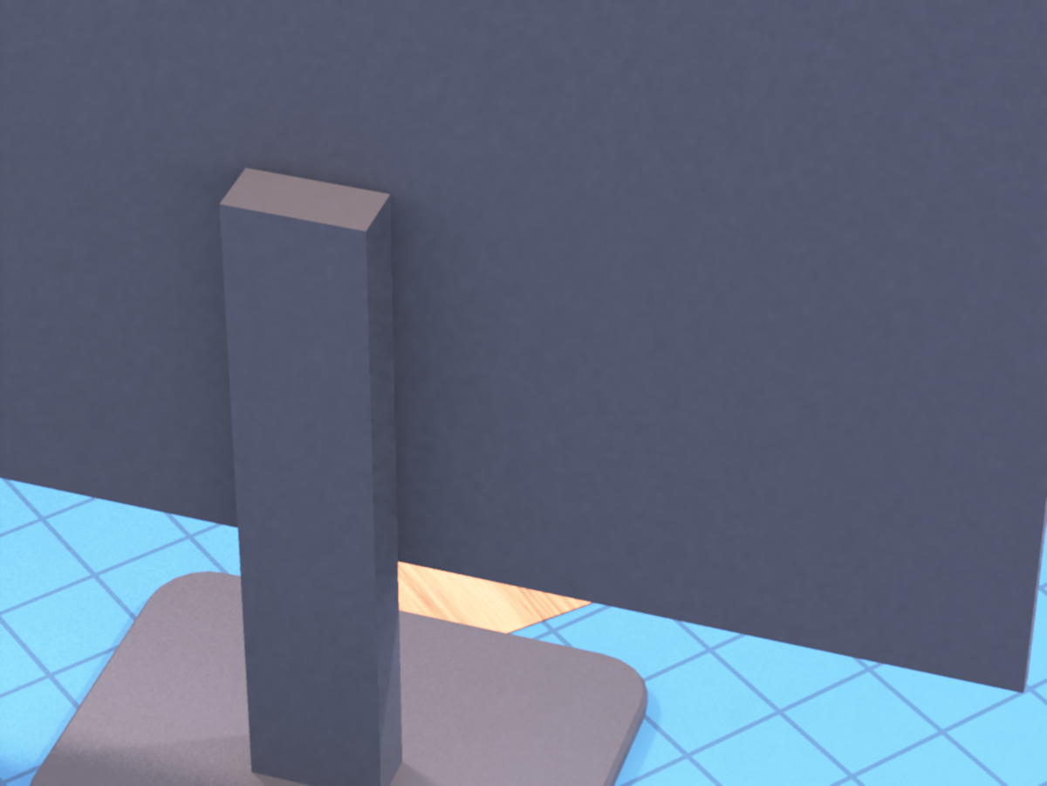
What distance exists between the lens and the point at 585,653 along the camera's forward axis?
144.4 cm

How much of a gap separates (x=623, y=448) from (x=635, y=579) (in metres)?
0.060

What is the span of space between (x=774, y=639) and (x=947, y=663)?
0.065 meters

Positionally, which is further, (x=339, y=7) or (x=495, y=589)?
(x=495, y=589)

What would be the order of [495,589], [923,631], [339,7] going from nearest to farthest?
[339,7], [923,631], [495,589]

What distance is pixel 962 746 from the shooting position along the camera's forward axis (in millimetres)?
1413

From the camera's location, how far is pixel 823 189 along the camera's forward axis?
117.4 centimetres

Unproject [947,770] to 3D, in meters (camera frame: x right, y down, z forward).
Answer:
(0.172, 0.152, 1.401)

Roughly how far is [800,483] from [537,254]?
0.415 feet

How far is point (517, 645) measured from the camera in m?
1.447

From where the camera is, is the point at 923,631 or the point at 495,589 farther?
the point at 495,589

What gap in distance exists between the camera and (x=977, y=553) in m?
1.241

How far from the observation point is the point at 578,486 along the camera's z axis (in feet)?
4.205

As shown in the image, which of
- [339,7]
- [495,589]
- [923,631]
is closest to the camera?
[339,7]

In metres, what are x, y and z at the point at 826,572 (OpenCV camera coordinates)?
(0.111, 0.066, 1.268)

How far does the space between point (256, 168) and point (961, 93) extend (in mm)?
264

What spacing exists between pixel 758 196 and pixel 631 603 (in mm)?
195

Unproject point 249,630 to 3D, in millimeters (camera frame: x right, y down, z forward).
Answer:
(-106, 91, 1339)

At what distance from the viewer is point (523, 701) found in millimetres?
1419

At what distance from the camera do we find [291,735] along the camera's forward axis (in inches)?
53.75

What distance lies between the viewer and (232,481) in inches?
52.54

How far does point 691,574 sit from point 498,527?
0.248ft
